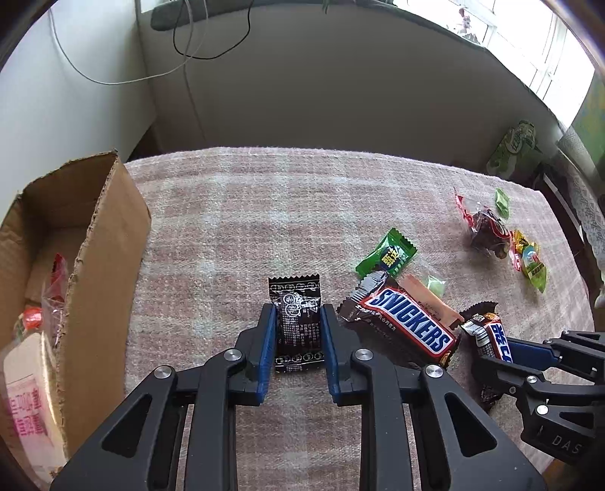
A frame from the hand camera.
which is deeper point x=453, y=266 or point x=190, y=299
=> point x=453, y=266
which is deeper point x=135, y=122 or point x=430, y=165
=> point x=135, y=122
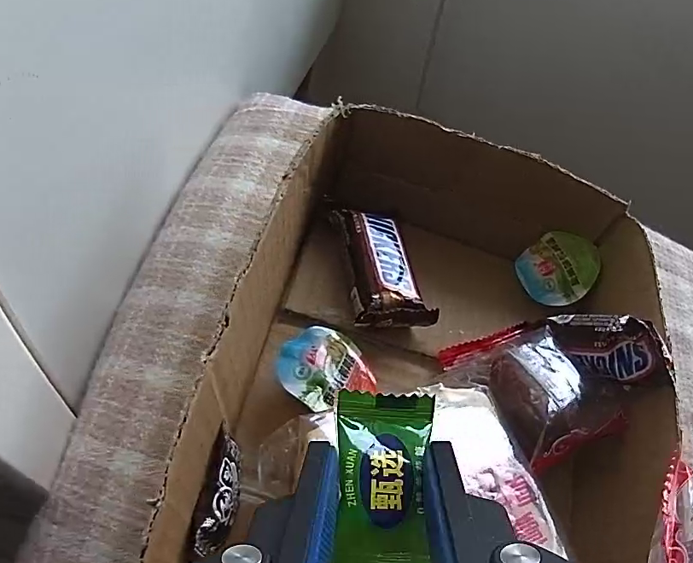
which is deeper point x=458, y=262 or point x=520, y=472
=> point x=458, y=262
which is deeper point x=107, y=557 or point x=49, y=59
=> point x=107, y=557
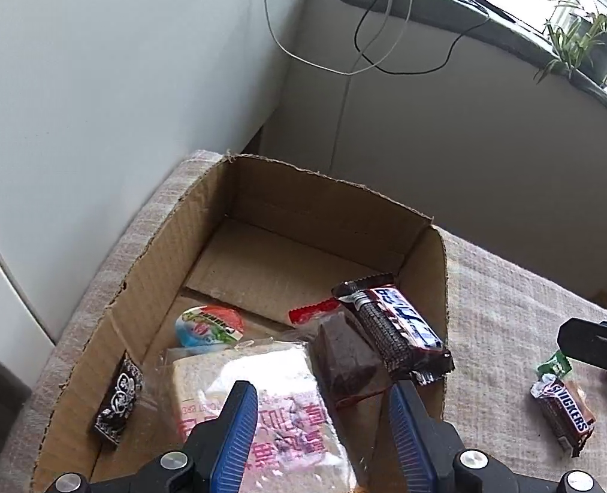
which is deeper point x=582, y=411 or point x=68, y=81
=> point x=582, y=411
which is deeper point x=595, y=241 or point x=580, y=401
=> point x=595, y=241
